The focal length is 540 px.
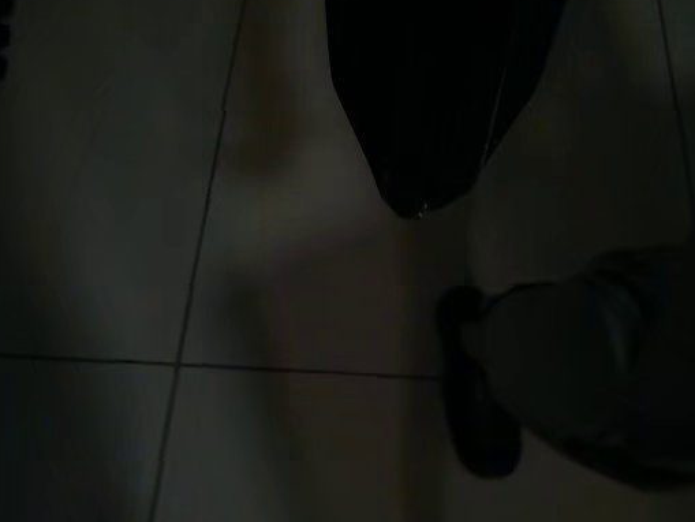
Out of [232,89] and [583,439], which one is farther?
[232,89]

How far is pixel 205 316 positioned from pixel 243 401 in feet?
0.349

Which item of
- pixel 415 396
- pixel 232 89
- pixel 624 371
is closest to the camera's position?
pixel 624 371

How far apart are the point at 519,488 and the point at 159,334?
42.0 cm

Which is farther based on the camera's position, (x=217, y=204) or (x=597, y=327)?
(x=217, y=204)

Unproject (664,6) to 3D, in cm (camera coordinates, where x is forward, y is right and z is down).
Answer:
(73.9, 44.3, -35.6)

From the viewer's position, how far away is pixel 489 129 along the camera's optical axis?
0.078m

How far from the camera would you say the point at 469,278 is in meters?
0.609

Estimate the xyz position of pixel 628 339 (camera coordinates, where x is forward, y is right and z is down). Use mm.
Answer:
(206, 110, 31)

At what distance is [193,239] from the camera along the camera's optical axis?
2.157 feet

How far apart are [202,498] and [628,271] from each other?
48.3cm

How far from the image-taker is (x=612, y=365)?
216mm

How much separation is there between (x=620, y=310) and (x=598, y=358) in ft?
0.080

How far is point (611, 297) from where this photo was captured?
0.724 feet

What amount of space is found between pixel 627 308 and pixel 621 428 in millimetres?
53

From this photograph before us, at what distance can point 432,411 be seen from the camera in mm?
563

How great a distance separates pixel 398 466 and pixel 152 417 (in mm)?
266

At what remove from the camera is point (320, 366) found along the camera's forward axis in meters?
0.589

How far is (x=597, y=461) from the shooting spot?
9.69 inches

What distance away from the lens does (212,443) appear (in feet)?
1.875

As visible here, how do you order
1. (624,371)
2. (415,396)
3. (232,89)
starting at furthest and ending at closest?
(232,89), (415,396), (624,371)

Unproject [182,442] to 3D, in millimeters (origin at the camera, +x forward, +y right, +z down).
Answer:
(575, -172, 190)

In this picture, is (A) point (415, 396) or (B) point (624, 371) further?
(A) point (415, 396)
